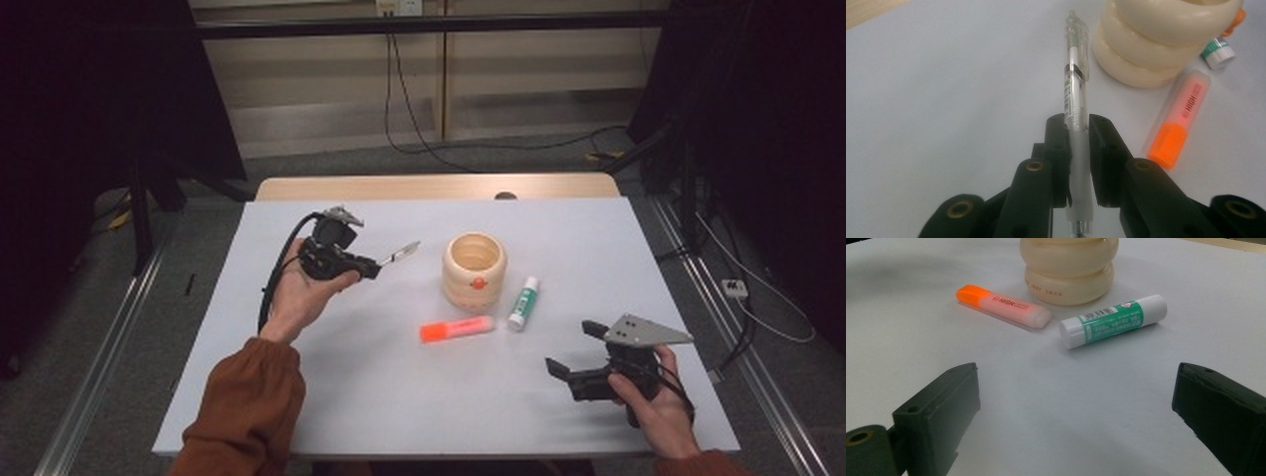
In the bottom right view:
The glue stick near 1112,320 measures 24 millimeters across.
In the real world, the longest dimension of the glue stick near 1112,320 is about 98 millimeters.
